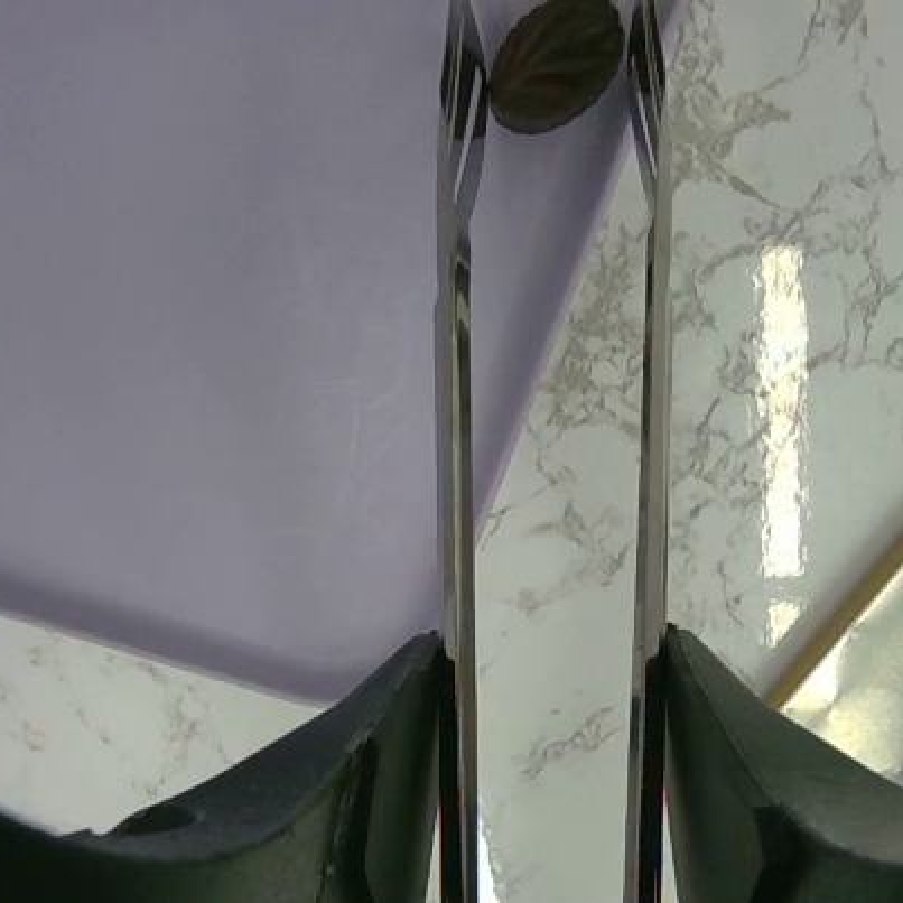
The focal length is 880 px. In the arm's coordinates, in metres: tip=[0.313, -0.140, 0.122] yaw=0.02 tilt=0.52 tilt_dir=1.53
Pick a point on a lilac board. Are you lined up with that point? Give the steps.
Lilac board: pixel (131, 225)
Spot straight below the gripper: (541, 468)
Offset right in the picture ~ -0.103 m
Offset up in the picture ~ 0.068 m
Picture right, in the arm's axes = (cos(yaw), sin(yaw)) = (cos(0.02), sin(0.02)) = (1.000, 0.020)
Picture up, in the arm's axes = (-sin(yaw), cos(yaw)) = (-0.020, 1.000)
Move = offset right * picture right + offset up * picture up = -0.103 * (1.000, 0.020) + 0.068 * (-0.020, 1.000) = (-0.104, 0.066) m
Target = tip + move = (0.313, -0.140) + (-0.104, 0.066) = (0.209, -0.074) m
Length of the move = sqrt((-0.104)**2 + 0.066**2) = 0.123 m
Lined up (within 0.02 m)? 0.123 >= 0.02, so no
